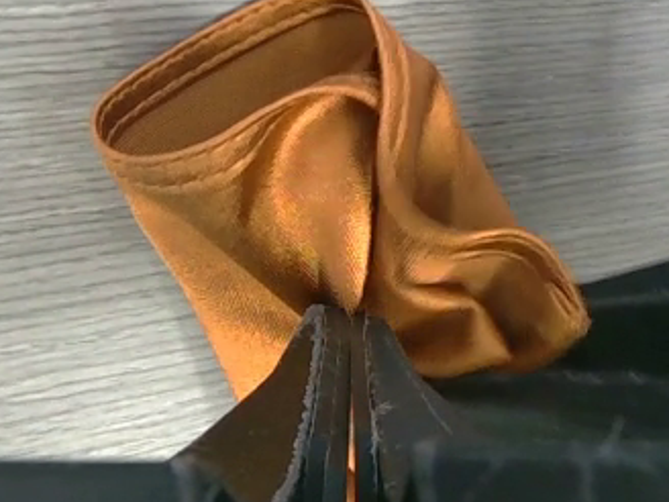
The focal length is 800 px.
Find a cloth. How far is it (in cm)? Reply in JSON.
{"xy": [292, 160], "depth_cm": 13.9}
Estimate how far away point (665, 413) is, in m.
0.125
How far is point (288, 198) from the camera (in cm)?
14.0
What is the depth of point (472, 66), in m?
0.182
